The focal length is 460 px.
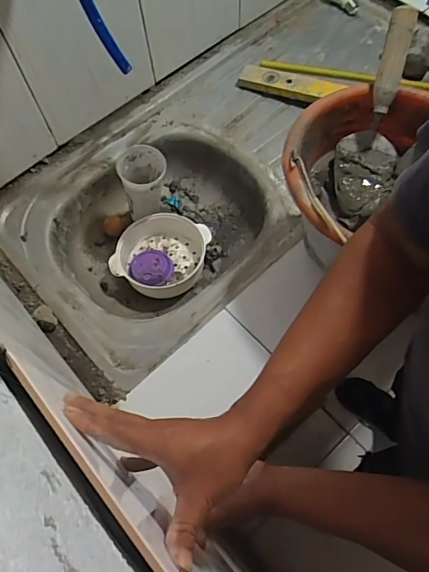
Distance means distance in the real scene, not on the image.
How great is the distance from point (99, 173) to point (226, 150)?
10.32 inches

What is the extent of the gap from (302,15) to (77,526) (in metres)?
1.187

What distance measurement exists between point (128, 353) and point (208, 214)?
0.386 metres

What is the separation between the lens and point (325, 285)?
0.414 metres

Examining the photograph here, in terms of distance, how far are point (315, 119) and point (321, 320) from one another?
0.374 m

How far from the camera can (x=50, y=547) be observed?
0.210 meters

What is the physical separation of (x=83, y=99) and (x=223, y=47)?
1.199 ft

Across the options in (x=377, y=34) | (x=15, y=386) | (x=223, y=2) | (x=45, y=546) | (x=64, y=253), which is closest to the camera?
(x=45, y=546)

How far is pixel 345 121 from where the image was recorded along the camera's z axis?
70.3 cm

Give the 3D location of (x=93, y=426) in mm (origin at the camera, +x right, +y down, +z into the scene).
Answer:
(-92, 106, 348)

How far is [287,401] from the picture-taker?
38.2cm

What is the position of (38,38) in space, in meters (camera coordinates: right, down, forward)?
(-0.291, -0.410, 0.745)

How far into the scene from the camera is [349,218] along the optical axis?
2.253 feet

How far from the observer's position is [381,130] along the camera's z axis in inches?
27.88

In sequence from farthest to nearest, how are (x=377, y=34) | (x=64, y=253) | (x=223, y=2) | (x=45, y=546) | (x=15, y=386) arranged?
1. (x=223, y=2)
2. (x=377, y=34)
3. (x=64, y=253)
4. (x=15, y=386)
5. (x=45, y=546)

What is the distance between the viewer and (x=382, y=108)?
64.7 cm

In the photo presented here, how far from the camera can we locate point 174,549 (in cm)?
31.5

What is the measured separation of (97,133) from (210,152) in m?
0.236

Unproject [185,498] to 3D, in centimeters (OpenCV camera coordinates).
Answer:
(-2.1, 15.6, 34.0)

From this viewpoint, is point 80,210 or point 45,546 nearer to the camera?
point 45,546

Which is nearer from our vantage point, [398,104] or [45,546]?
[45,546]

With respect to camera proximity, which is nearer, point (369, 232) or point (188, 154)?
point (369, 232)

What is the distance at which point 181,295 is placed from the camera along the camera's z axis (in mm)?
889
